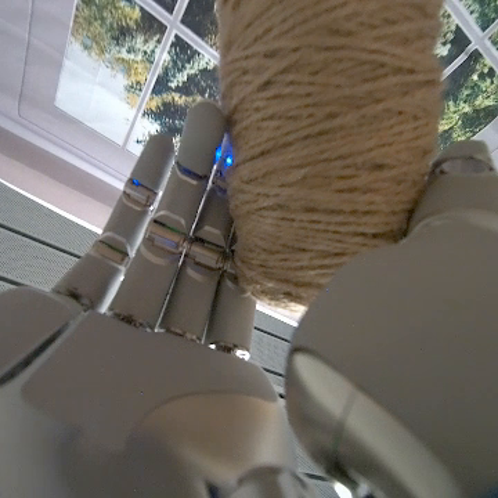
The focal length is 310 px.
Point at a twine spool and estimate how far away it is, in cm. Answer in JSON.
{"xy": [331, 69], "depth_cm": 8.0}
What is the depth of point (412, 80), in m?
0.081
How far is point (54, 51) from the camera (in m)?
0.439
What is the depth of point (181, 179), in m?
0.108
